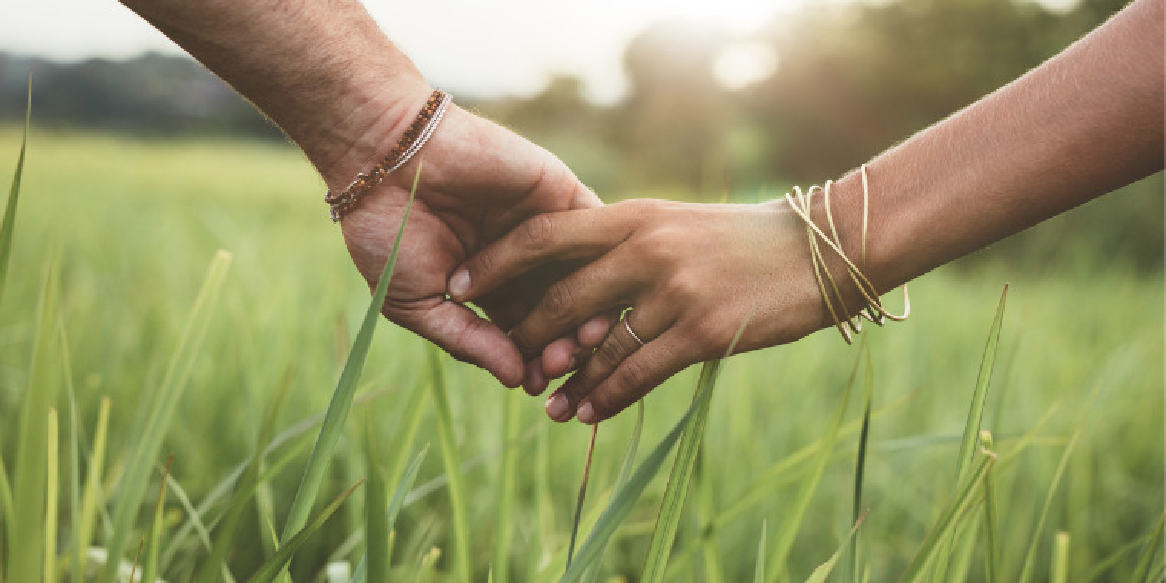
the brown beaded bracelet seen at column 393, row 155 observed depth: 461 millimetres
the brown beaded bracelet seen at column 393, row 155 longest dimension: 76 millimetres
